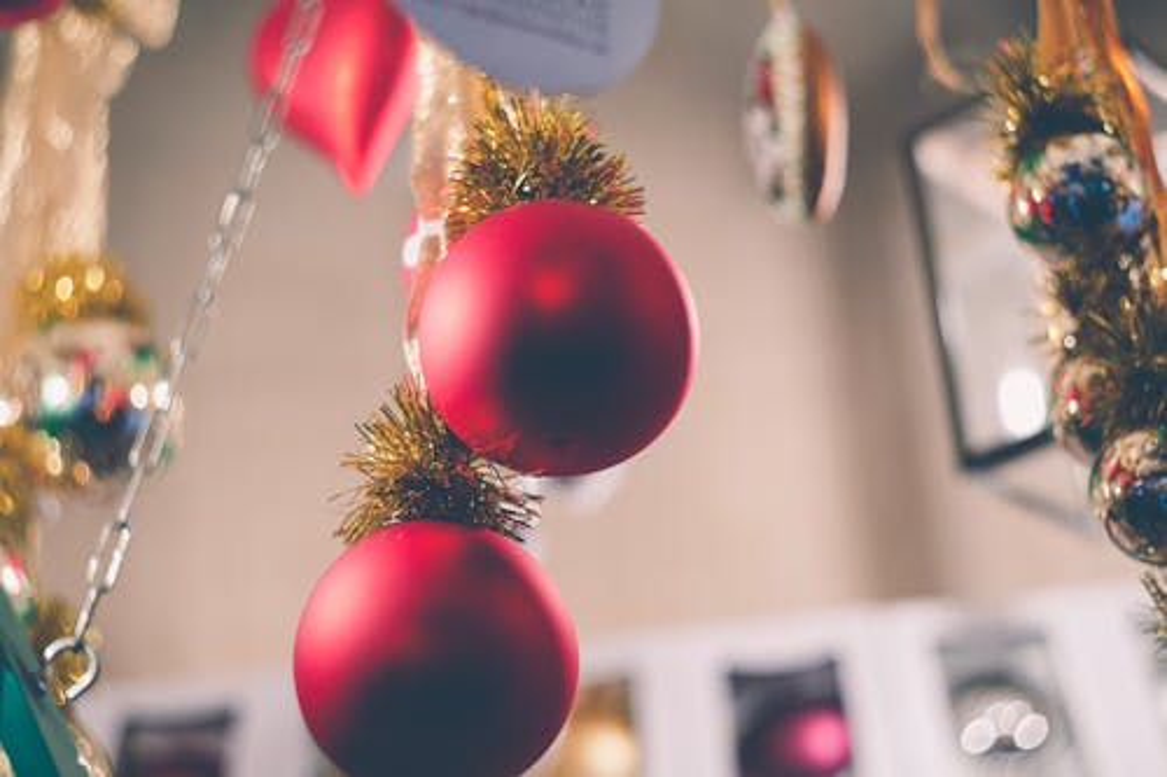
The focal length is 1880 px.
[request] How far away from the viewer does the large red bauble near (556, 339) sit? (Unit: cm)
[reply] ~51.6 cm.
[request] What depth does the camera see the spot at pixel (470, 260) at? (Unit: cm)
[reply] ~53.3 cm.
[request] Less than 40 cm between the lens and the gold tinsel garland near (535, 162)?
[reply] No.
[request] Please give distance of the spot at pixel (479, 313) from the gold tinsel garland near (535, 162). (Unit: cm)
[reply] ~8.4 cm.
